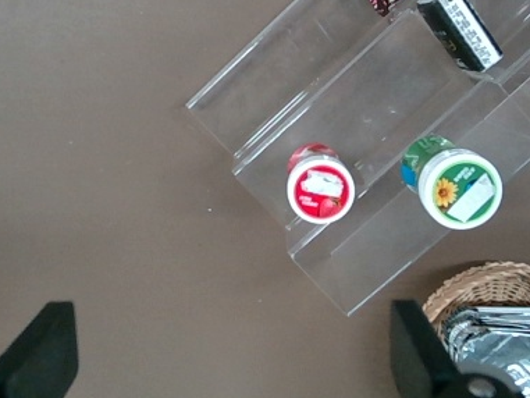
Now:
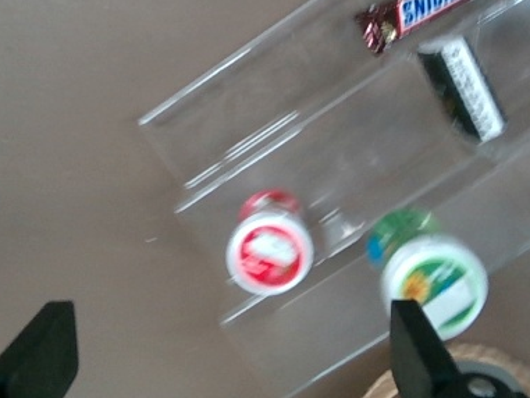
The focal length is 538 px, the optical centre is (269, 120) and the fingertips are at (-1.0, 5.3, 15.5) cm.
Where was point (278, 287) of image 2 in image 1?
[334, 214]
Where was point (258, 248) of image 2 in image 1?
[311, 185]
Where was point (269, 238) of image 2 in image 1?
[319, 176]
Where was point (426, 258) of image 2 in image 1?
[451, 163]
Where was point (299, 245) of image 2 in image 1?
[345, 178]
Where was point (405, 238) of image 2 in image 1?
[431, 154]
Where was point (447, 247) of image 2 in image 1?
[467, 154]
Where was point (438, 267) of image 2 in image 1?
[463, 168]
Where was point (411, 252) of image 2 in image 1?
[437, 162]
